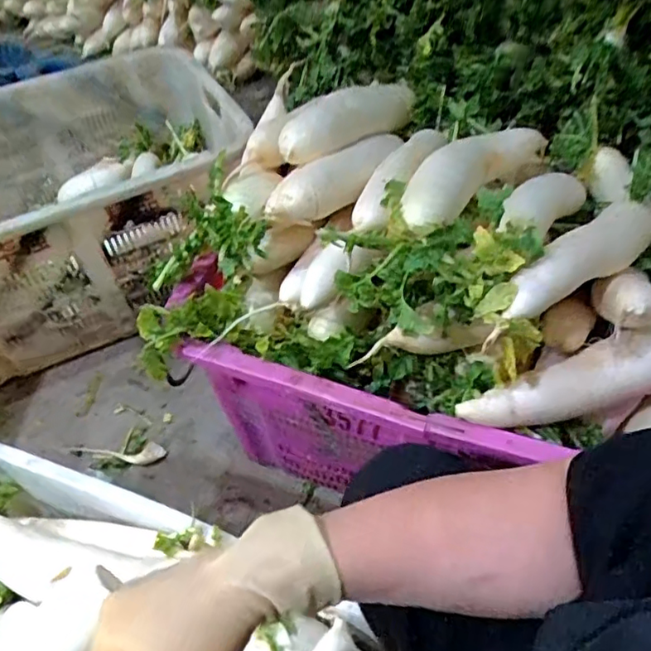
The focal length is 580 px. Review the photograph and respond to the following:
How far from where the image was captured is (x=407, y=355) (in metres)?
0.63

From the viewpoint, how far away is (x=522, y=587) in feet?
1.12

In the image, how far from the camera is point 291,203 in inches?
24.79

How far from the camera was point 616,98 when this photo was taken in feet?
3.30

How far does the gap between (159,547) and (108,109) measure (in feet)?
2.95

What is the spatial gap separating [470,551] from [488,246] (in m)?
0.31

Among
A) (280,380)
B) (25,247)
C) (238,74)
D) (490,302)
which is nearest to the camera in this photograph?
(490,302)

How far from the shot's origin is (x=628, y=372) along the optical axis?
2.007 feet

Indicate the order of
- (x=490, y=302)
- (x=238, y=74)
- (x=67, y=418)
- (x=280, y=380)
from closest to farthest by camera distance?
1. (x=490, y=302)
2. (x=280, y=380)
3. (x=67, y=418)
4. (x=238, y=74)

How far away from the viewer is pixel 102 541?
65.2cm

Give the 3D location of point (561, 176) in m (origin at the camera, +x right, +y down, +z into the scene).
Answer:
(0.295, -0.187, 0.724)

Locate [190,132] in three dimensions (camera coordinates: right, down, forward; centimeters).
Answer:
(-27.2, -39.0, 117.1)

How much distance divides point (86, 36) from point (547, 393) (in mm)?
1518

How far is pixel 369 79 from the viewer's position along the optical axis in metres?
1.17

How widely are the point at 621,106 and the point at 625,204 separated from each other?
1.261ft

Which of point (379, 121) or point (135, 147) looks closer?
point (379, 121)

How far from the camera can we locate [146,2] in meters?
1.38

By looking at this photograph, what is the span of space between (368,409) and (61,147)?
0.93m

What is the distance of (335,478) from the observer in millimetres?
840

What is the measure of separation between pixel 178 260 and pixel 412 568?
47.4 centimetres

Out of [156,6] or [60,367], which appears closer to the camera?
[60,367]

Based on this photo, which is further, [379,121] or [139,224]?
[139,224]

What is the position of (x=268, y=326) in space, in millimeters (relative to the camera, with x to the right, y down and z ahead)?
(-70, 2, 718)
